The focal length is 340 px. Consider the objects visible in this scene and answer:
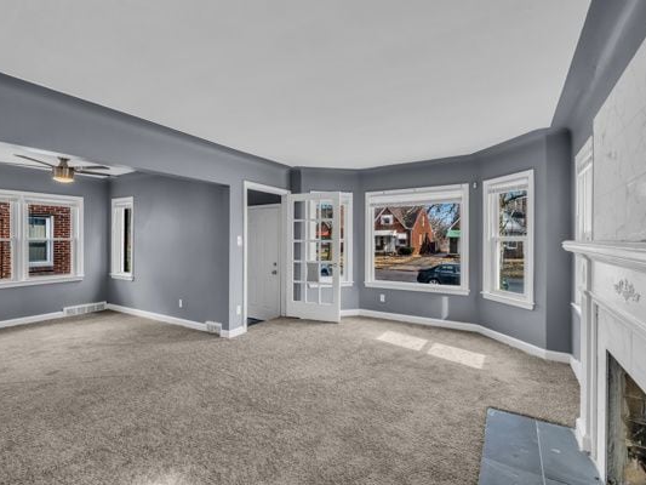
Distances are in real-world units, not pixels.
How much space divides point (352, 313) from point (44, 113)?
176 inches

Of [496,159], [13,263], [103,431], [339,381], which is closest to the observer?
[103,431]

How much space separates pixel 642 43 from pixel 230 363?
12.5ft

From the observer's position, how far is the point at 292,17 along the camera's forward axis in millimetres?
1742

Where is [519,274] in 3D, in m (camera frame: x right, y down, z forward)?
(2.39, 0.39, 4.05)

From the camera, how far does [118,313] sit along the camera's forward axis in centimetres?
589

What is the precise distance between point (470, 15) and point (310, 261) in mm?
4020

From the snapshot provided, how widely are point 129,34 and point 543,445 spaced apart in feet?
11.4

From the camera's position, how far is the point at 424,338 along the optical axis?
4275 mm

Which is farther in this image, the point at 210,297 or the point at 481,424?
the point at 210,297

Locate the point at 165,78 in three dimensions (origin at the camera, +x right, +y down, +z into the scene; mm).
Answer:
(-1111, -1160, 2400)

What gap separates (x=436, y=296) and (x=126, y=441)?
3989mm

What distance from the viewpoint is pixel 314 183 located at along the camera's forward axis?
5414 millimetres

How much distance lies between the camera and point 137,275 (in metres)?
5.70

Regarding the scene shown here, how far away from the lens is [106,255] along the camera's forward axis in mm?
6204

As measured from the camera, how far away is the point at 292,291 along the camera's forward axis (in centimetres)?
539

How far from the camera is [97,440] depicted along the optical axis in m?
2.21

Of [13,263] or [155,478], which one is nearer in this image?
[155,478]

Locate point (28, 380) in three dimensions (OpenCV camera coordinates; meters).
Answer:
(-2.72, 1.27, 3.17)

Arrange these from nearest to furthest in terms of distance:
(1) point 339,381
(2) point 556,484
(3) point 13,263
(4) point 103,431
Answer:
1. (2) point 556,484
2. (4) point 103,431
3. (1) point 339,381
4. (3) point 13,263

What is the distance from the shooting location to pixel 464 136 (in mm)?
3702

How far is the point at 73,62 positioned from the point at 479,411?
370cm
